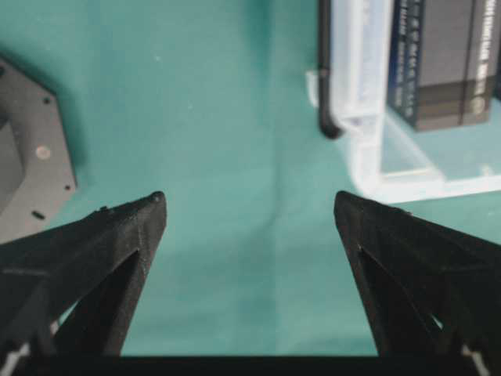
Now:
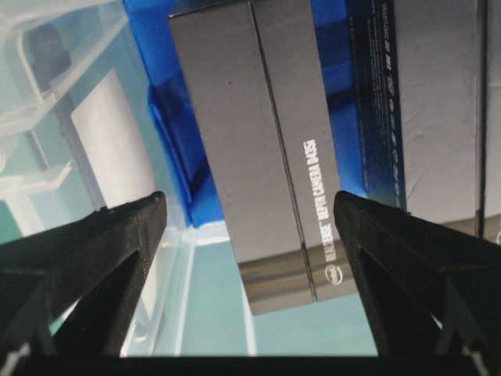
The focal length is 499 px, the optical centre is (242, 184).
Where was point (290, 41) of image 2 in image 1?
out of view
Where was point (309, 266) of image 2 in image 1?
[463, 97]
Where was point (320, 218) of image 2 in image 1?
[482, 59]
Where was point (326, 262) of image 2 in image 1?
[475, 95]
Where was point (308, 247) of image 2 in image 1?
[467, 80]
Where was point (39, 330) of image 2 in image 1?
on the gripper
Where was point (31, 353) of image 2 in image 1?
on the gripper
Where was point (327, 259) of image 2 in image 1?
[477, 92]
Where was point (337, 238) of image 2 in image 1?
[488, 76]
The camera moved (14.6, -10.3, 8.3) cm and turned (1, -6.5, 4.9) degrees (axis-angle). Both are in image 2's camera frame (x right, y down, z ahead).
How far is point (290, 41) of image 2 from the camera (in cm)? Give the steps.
Match in image 1: out of view, so can't triangulate
Estimated depth ≈ 18.0 cm
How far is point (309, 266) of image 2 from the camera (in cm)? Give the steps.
Match in image 1: (463, 97)
Lens distortion: small
Corrected for the turn = (463, 97) rotated by (-1, 6.5, -4.9) degrees = (525, 79)
Disparity in x = 525 - 309 = 216 px
Pixels from centre = 525 - 242 = 283 px
Depth = (focal length · move right - pixels from centre · move ahead) / disparity = (499 · 14.6 - 283 · 8.3) / 216 = (7285.4 - 2348.9) / 216 = 4936.5 / 216 = 22.9 cm
